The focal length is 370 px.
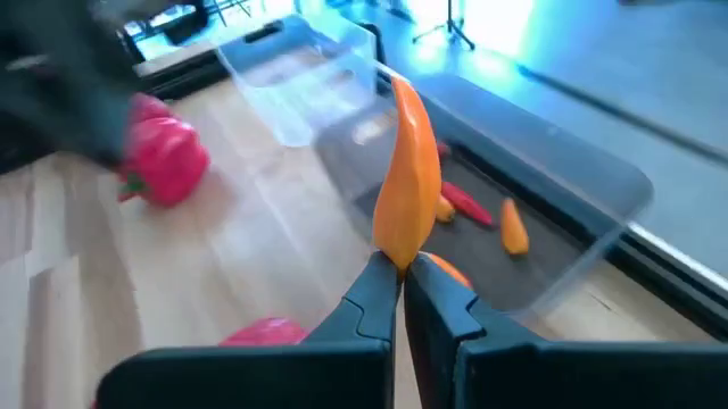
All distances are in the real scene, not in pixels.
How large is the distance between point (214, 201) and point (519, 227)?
11.35 inches

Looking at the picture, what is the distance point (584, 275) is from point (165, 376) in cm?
28.7

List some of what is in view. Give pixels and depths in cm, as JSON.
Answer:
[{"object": "orange chilli", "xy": [411, 181], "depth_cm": 9.6}]

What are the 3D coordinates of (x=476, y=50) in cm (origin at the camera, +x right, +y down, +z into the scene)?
(61.8, -93.1, 219.2)

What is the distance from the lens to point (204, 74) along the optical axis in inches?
21.15

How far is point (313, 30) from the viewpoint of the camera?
0.538 metres

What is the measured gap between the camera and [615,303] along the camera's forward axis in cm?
24.7

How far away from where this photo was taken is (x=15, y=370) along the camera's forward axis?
28.3 centimetres

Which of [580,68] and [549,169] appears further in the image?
[580,68]

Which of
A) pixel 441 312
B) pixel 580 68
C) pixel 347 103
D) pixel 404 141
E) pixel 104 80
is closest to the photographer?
pixel 441 312

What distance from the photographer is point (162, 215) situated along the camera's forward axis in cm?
37.5

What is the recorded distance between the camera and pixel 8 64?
0.517 ft

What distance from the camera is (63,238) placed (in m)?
0.374

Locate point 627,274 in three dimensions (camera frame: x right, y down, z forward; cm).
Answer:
(17.9, 4.7, 25.7)

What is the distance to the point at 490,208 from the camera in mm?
312

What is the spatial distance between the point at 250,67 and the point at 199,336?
15.67 inches

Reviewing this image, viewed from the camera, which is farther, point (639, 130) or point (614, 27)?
point (614, 27)

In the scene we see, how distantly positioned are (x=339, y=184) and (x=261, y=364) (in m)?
0.275
